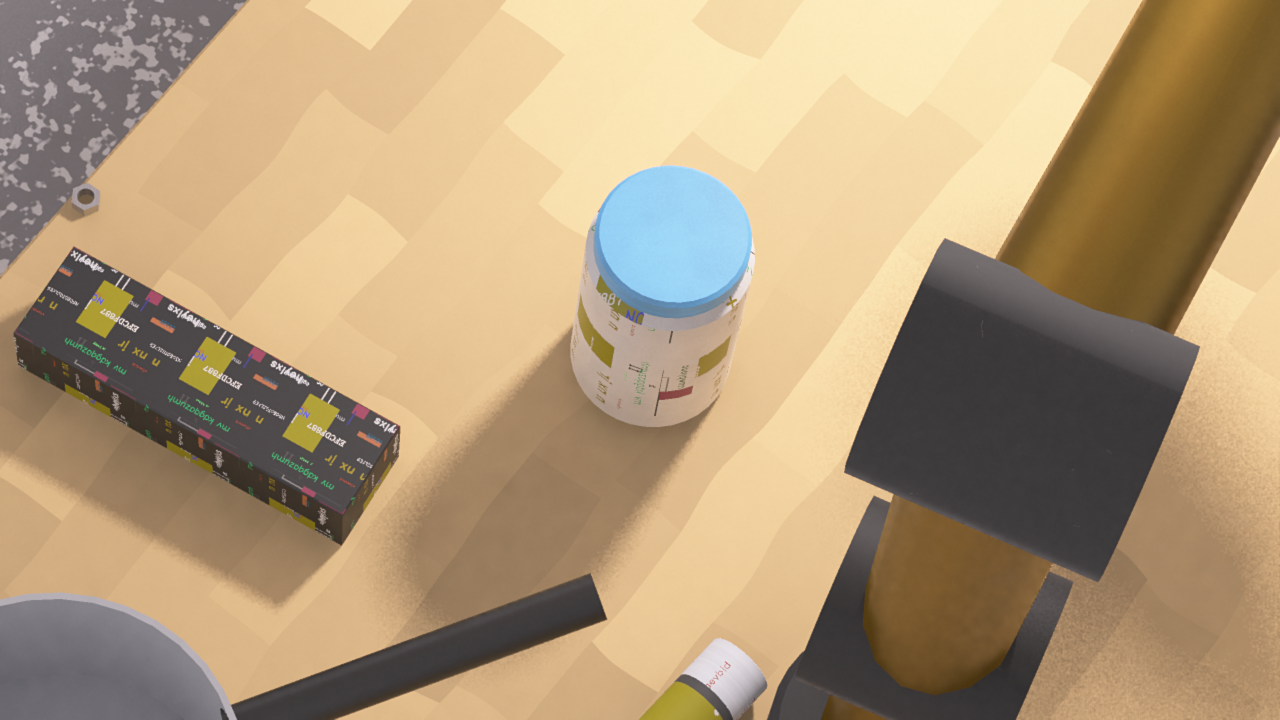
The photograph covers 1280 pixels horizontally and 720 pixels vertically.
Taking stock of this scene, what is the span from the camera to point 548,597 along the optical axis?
1.809 metres

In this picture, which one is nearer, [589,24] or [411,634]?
[411,634]

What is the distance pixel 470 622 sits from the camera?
5.937ft

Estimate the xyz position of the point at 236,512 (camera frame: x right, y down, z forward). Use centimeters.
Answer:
(-18.9, 7.1, 194.3)

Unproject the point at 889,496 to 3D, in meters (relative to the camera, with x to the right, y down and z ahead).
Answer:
(0.118, 0.065, 1.971)

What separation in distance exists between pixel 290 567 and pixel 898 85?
0.393 m

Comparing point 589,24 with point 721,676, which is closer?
point 721,676

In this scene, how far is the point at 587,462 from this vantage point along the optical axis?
196.7 centimetres

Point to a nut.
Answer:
(86, 191)

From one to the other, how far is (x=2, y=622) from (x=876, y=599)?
41.6cm

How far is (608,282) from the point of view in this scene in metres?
1.862

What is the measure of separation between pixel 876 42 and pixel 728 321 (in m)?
0.243

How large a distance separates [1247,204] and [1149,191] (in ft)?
2.185

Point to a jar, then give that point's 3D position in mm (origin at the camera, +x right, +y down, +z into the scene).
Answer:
(661,296), at (10, -28, 1852)

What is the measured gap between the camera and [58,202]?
276.6cm

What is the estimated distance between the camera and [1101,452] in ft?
4.390

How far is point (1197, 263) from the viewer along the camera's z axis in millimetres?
1403

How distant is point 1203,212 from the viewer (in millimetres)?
1405

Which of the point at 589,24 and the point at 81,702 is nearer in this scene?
the point at 81,702
